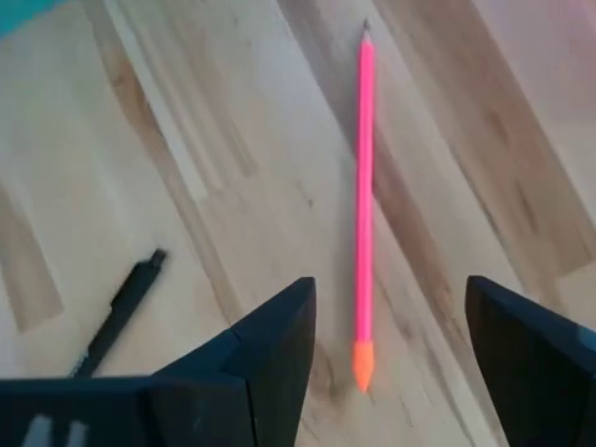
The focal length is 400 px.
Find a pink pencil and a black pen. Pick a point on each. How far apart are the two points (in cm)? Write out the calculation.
Pink pencil: pixel (363, 206), depth ≈ 19.9 cm
Black pen: pixel (122, 312), depth ≈ 21.5 cm
Difference across the image ≈ 14.1 cm
Depth difference = 21.5 - 19.9 = 1.6 cm
Straight-line distance = √(difference across the image² + depth difference²) = √(14.1² + 1.6²) = 14.2 cm
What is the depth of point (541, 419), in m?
0.071
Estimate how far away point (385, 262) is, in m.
0.201
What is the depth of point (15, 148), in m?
0.229
